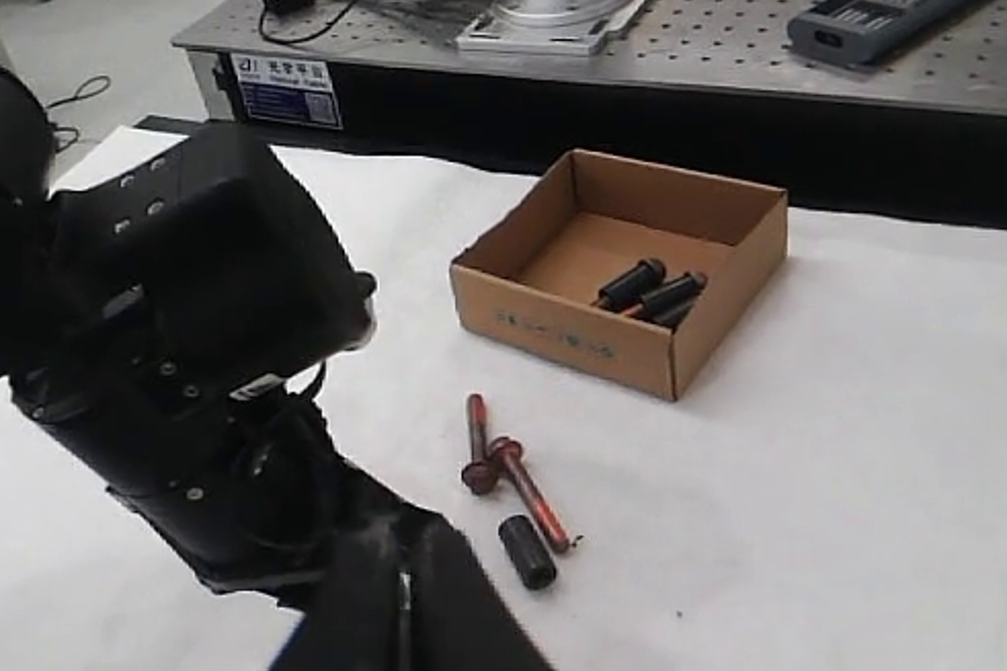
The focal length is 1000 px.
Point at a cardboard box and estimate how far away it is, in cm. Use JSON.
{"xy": [599, 214], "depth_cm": 69.9}
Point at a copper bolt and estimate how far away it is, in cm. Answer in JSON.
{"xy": [503, 450], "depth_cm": 53.5}
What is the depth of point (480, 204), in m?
0.747
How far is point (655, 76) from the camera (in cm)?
72.7
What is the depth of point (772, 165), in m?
0.710
